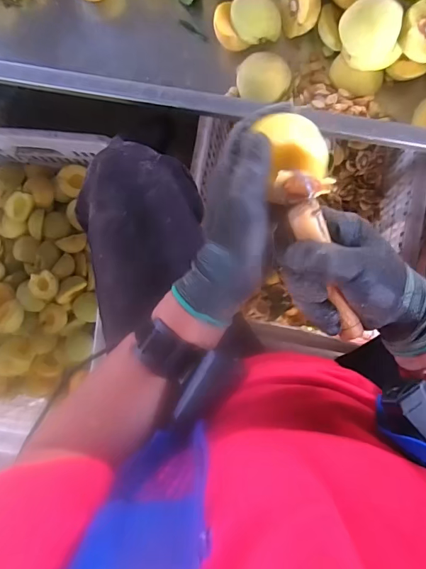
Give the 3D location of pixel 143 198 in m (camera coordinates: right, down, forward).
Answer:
(-0.074, -0.092, 0.448)

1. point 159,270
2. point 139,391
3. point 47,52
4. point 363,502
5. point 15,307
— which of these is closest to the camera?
point 363,502

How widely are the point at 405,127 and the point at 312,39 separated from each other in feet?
0.555

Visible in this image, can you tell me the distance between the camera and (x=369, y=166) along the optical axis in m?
0.759

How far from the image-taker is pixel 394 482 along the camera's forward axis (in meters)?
0.237

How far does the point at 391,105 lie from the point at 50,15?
47.3 centimetres

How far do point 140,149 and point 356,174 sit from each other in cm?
46.9

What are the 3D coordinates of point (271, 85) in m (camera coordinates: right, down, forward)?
(0.071, -0.238, 0.498)

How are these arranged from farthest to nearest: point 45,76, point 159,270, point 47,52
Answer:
point 47,52, point 45,76, point 159,270

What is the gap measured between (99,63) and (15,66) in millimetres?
104

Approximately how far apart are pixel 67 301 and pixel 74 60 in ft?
1.401

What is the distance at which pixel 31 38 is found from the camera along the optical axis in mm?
592

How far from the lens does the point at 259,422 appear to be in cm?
34.2

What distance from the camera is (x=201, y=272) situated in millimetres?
317

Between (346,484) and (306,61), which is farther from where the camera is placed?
(306,61)

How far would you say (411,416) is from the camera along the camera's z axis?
31.0 cm

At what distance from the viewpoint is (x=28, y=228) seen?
799 mm

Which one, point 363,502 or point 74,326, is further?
point 74,326

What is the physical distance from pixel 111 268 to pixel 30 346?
0.462 m

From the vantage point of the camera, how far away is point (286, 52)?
51.6 cm

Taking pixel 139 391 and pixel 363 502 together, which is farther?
pixel 139 391

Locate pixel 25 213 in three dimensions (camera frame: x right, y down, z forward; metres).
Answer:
(-0.347, -0.130, 0.785)

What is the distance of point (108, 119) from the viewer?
0.884m
